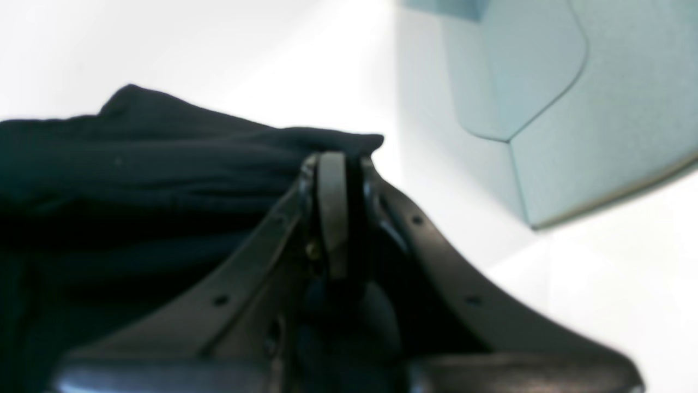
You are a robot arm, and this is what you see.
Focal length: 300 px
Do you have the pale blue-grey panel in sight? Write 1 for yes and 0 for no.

1

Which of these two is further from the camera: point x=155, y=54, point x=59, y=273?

point x=155, y=54

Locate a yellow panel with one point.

no yellow panel in view

